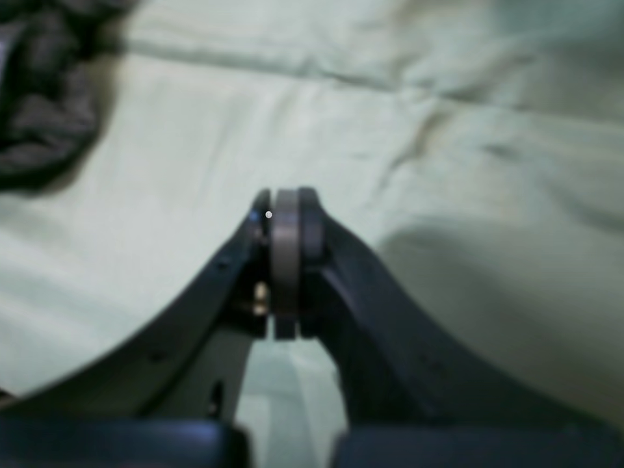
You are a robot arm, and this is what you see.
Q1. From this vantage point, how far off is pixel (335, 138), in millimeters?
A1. 168 mm

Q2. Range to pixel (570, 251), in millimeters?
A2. 137 mm

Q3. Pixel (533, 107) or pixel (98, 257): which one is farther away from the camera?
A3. pixel (98, 257)

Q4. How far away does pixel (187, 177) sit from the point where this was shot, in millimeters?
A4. 183 mm

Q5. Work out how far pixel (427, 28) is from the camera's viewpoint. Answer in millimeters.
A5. 167 mm

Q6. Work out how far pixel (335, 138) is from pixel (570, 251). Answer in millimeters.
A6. 104 mm

